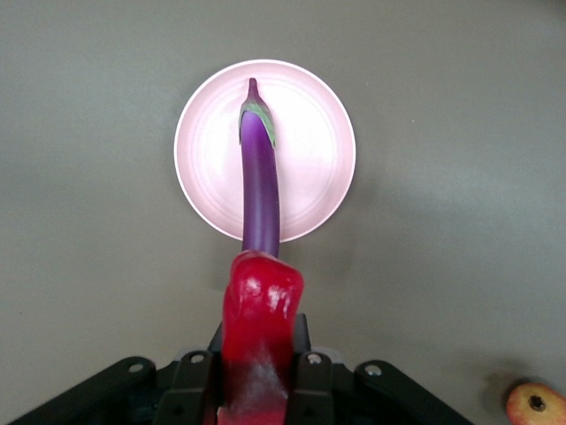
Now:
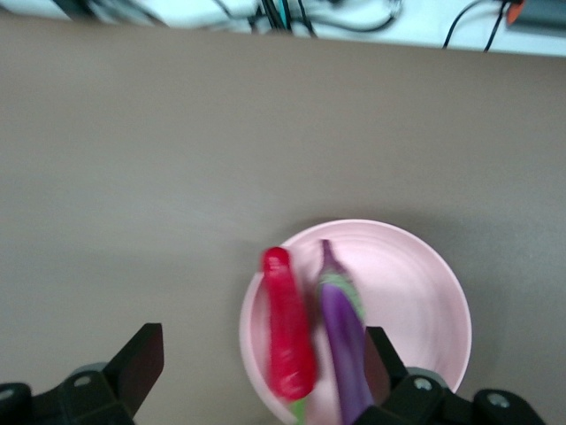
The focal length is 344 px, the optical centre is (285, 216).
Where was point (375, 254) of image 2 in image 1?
[293, 99]
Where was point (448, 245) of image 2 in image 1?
[354, 102]
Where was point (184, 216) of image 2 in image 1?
[128, 39]
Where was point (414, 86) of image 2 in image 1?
out of view
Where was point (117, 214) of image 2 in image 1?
[60, 26]
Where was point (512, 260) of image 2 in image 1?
[400, 122]
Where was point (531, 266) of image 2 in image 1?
[413, 129]
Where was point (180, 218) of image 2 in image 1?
[125, 40]
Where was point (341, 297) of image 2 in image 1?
[258, 122]
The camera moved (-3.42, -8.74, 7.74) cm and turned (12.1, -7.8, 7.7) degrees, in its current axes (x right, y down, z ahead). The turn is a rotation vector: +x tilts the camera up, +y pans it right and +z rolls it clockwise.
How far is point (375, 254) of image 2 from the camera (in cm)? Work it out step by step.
In image 1: (293, 99)
Lens distortion: small
With the camera's turn undone = (293, 99) rotated by (-12.1, 7.8, -7.7) degrees = (328, 172)
Shift in y = 172 - 254 = -82 px
Pixels from centre = 172 - 216 = -44 px
Depth = (focal length · move down - pixels from centre · move ahead) / shift = (344 · (-8.74) - (-44) · 7.74) / (-82) = (-3006.56 - (-340.56)) / (-82) = -2666 / (-82) = 32.5 cm
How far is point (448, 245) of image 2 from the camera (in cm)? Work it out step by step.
In image 1: (354, 102)
Lens distortion: small
With the camera's turn undone = (354, 102) rotated by (-12.1, 7.8, -7.7) degrees = (389, 165)
Shift in y = 165 - 245 = -80 px
Pixels from centre = 165 - 216 = -51 px
Depth = (focal length · move down - pixels from centre · move ahead) / shift = (344 · (-8.74) - (-51) · 7.74) / (-80) = (-3006.56 - (-394.74)) / (-80) = -2611.82 / (-80) = 32.6 cm
